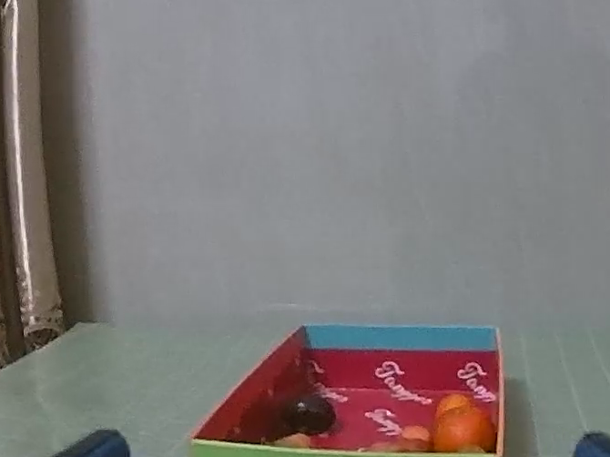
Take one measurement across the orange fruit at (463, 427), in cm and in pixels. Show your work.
Actual size ≈ 3.7 cm
Opposite edges: (434, 429), (494, 426)
Apparent size = √((494 − 434)² + (429 − 426)²) = 60 px
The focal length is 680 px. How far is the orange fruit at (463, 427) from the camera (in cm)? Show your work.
Distance = focal length × actual size ÷ apparent size = 680 × 3.7 ÷ 60 = 41.9 cm
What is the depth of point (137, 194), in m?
0.834
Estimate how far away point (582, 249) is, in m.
0.740
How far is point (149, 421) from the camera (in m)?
0.514
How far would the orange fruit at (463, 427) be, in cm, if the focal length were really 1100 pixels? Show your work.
Distance = focal length × actual size ÷ apparent size = 1100 × 3.7 ÷ 60 = 67.8 cm
